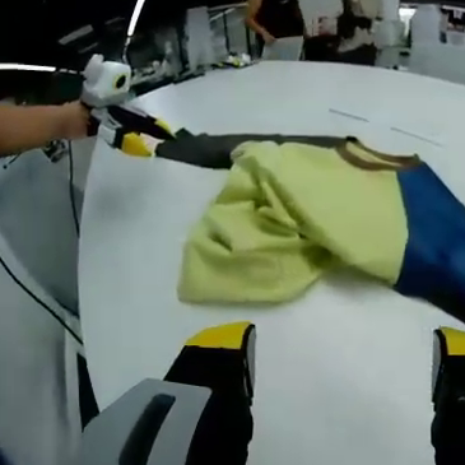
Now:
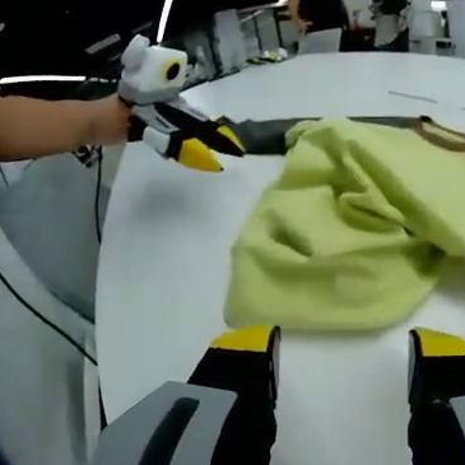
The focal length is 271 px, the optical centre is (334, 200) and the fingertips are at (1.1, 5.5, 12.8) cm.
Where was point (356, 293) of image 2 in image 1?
[262, 277]
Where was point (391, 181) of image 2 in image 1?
[291, 201]
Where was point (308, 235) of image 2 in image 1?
[231, 235]
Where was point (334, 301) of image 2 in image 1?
[246, 282]
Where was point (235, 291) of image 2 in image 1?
[185, 276]
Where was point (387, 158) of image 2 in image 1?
[294, 182]
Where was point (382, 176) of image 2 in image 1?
[285, 197]
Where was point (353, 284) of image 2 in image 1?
[260, 271]
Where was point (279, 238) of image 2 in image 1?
[214, 238]
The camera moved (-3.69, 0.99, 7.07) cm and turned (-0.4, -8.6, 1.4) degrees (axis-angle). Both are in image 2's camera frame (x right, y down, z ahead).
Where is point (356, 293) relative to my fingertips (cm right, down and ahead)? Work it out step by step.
Same point in image 1: (262, 277)
Lens distortion: too large to triangulate
Depth ~ 14.6 cm
Right of the camera ~ 1.2 cm
Down from the camera ~ 5.3 cm
From the fingertips = (right, down, depth) - fingertips = (1.2, 5.3, 14.6) - (1.1, 5.5, 12.8) = (0.1, -0.2, 1.8) cm
If I closed now, would that point be between the fingertips? no
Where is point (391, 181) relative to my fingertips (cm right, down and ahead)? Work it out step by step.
Same point in image 1: (291, 201)
Lens distortion: small
With the camera's turn undone = (291, 201) rotated by (0.4, 8.6, -1.4) degrees = (332, 200)
Parallax in x = 332 - 391 = -59 px
Pixels from centre = 332 - 334 = -2 px
Depth = (focal length * move right - pixels from centre * move ahead) / parallax = (271 * (-3.69) - (-2) * 7.07) / (-59) = (-999.99 - (-14.14)) / (-59) = -985.85 / (-59) = 16.7 cm
Right of the camera = (x - centre x) * depth / focal length = (391 - 334) * 16.7 / 271 = 3.5 cm
Down from the camera = (y - centre y) * depth / focal length = (181 - 200) * 16.7 / 271 = -1.2 cm
From the fingertips = (right, down, depth) - fingertips = (3.5, -1.2, 16.7) - (1.1, 5.5, 12.8) = (2.4, -6.7, 3.9) cm
If I closed now, would that point be between the fingertips? no
